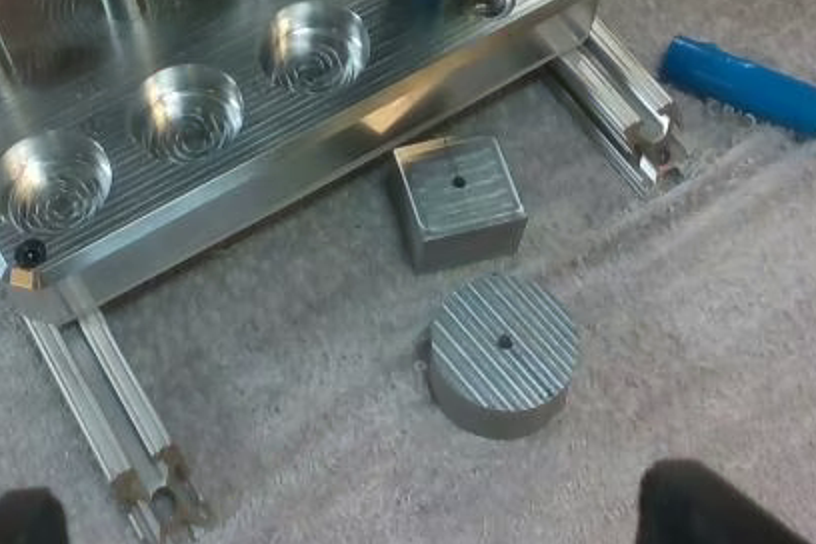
Q: Is the ribbed disc at (505, 339) small enough across to fit a 0.096 m opening? Return a boolean.
A: true
Q: Is the square block at (455, 193) small enough across to fit a 0.02 m opening? Return a boolean.
A: false
Q: From where this photo was taken, how far away is the ribbed disc at (505, 339)?
A: ~0.409 m
Q: depth from camera for the machined silver metal fixture plate at (197, 33)
A: ~0.441 m
